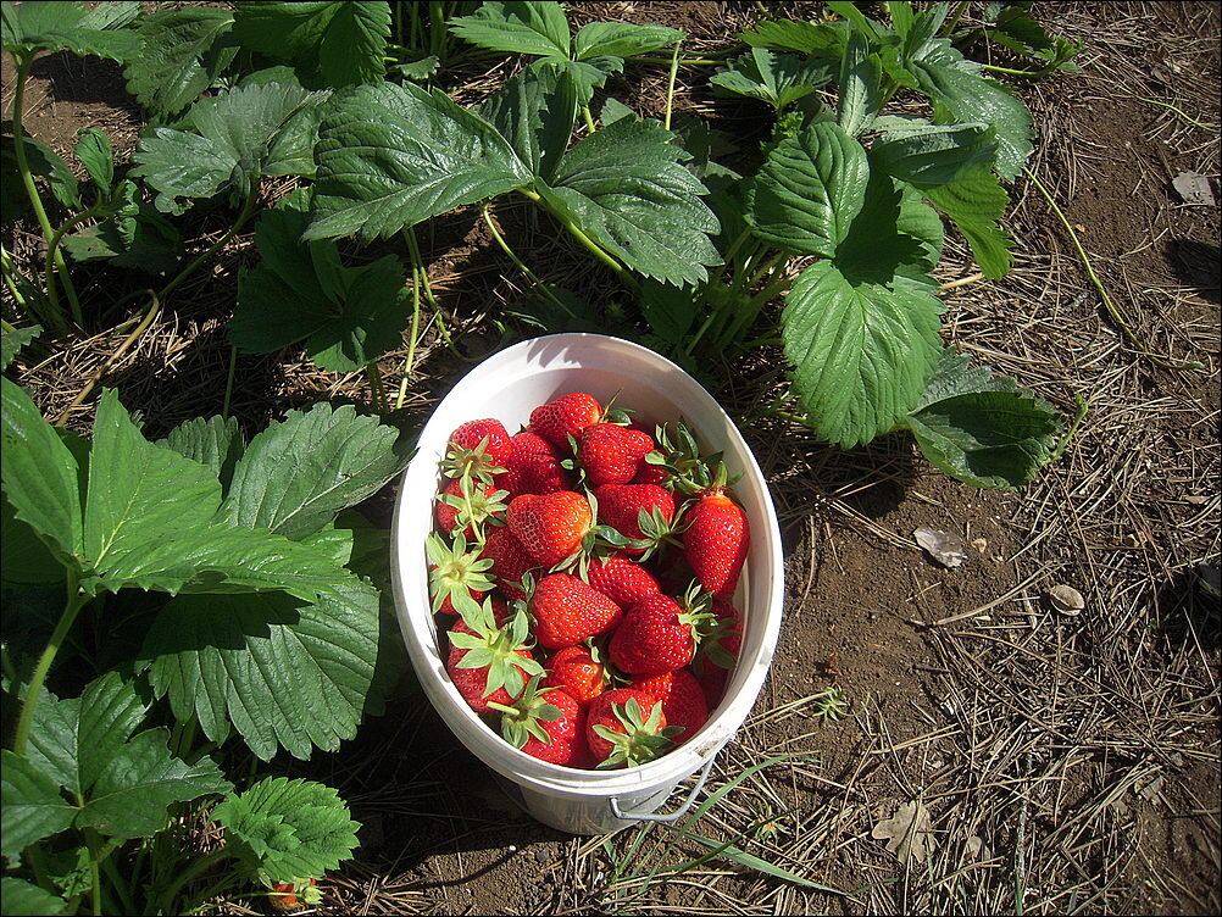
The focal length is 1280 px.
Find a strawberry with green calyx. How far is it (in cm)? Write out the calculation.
Location: (716, 537)
Opposite edges: (717, 466), (718, 596)
Span in pixels = √((718 - 717)² + (596 - 466)²) = 130 px
Actual span ≈ 5.9 cm
Distance = focal length × actual span / span in pixels = 1280 × 5.9 / 130 = 58.1 cm
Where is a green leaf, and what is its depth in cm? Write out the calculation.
Location: (267, 665)
Opposite edges: (140, 655), (373, 665)
Span in pixels = √((373 - 140)² + (665 - 655)²) = 233 px
Actual span ≈ 10.5 cm
Distance = focal length × actual span / span in pixels = 1280 × 10.5 / 233 = 57.7 cm
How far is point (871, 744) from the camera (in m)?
0.69
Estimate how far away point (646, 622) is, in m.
0.57
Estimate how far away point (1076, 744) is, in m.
0.70
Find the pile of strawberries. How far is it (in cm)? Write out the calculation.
Location: (587, 582)
Opposite edges: (550, 403), (627, 766)
Span in pixels = √((627 - 550)² + (766 - 403)²) = 371 px
Actual span ≈ 16.9 cm
Distance = focal length × actual span / span in pixels = 1280 × 16.9 / 371 = 58.3 cm
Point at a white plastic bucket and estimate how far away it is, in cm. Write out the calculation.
Location: (754, 590)
Opposite edges: (567, 334), (607, 829)
Span in pixels = √((607 - 567)² + (829 - 334)²) = 497 px
Actual span ≈ 22.9 cm
Distance = focal length × actual span / span in pixels = 1280 × 22.9 / 497 = 59.0 cm
